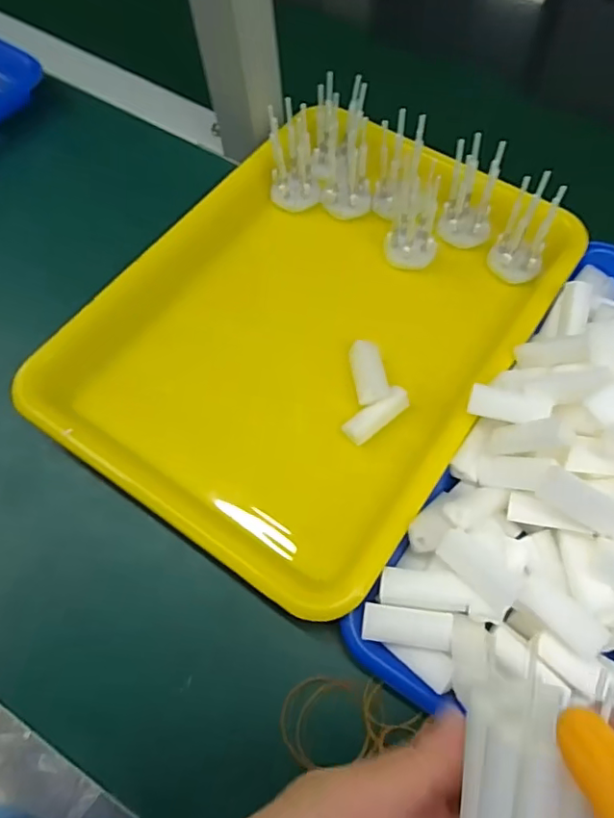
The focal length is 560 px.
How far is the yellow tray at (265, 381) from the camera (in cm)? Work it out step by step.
Endpoints: (565, 211), (293, 617)
Actual size ≈ 33.3 cm
Size in the image = sqrt((565 - 293)^2 + (617 - 211)^2) = 489 px
Distance from the camera = focal length * actual size / size in the image = 560 * 33.3 / 489 = 38.1 cm
